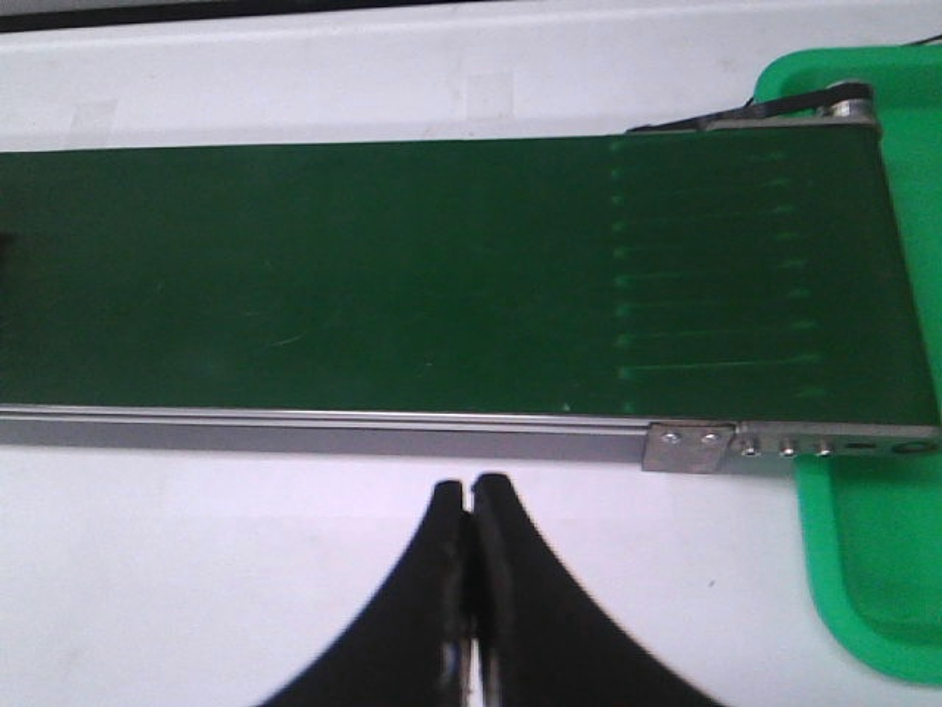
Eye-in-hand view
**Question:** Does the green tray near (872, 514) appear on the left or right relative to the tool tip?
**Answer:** right

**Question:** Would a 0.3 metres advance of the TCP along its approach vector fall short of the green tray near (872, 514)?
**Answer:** Nope

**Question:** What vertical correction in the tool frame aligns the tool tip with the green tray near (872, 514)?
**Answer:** 0.124 metres down

